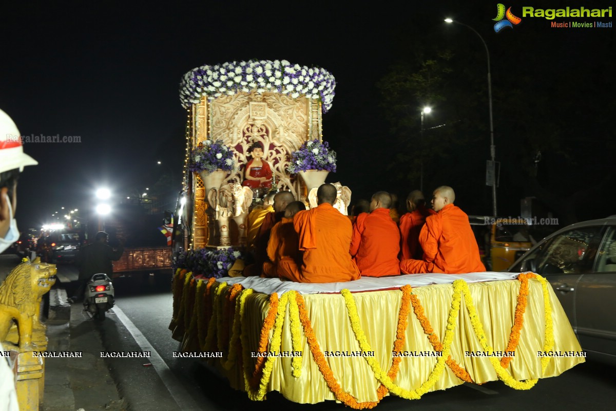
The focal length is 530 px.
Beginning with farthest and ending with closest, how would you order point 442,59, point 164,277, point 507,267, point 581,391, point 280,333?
point 442,59 > point 164,277 > point 507,267 > point 581,391 > point 280,333

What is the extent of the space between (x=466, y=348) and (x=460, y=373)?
0.26 m

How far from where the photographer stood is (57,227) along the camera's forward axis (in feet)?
176

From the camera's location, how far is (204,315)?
6.51 meters

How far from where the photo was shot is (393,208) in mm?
7598

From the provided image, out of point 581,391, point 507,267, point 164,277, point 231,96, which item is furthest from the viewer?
point 164,277

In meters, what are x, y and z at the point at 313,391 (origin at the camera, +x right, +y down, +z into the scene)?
(0.05, 1.57, 4.47)

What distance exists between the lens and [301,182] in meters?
9.84

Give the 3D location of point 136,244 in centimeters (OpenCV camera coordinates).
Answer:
(-785, 177, 2431)

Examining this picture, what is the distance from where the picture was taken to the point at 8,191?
1584 millimetres

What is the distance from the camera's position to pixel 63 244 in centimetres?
2428

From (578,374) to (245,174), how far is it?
19.4 ft

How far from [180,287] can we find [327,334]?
3.92m

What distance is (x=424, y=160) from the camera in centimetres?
2458

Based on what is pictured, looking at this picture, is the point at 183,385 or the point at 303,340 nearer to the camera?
the point at 303,340

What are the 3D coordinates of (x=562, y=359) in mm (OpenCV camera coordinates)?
(2599, 1576, 5434)

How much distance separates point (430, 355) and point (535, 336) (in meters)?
1.24

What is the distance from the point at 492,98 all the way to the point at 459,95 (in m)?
1.88

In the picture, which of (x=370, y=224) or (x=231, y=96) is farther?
(x=231, y=96)

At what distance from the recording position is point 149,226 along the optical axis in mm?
29766

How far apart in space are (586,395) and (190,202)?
7021mm

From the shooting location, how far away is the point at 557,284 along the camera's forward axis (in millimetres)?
5988
